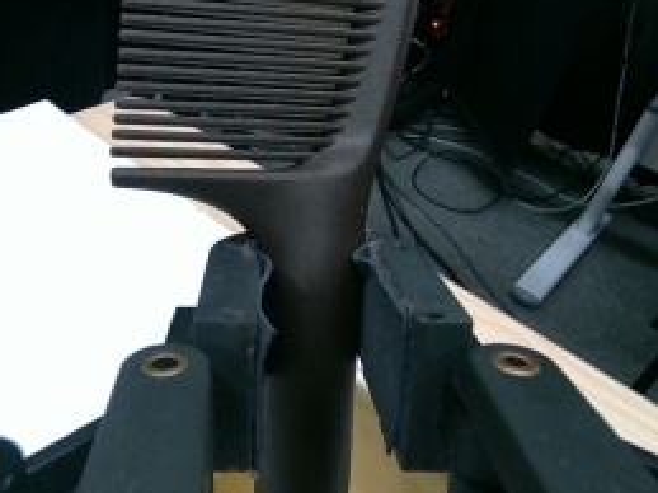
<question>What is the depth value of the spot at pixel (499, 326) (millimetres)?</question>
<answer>It's roughly 373 mm from the lens.</answer>
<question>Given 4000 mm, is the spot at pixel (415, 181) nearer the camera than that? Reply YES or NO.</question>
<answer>YES</answer>
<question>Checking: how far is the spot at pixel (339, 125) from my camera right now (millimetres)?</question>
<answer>The depth is 95 mm.</answer>
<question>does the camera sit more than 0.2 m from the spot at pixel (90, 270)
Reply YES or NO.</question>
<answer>YES</answer>
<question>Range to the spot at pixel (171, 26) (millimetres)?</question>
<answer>Looks like 89 mm.</answer>
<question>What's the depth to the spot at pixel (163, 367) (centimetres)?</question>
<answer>Somewhere near 7.0 cm.</answer>
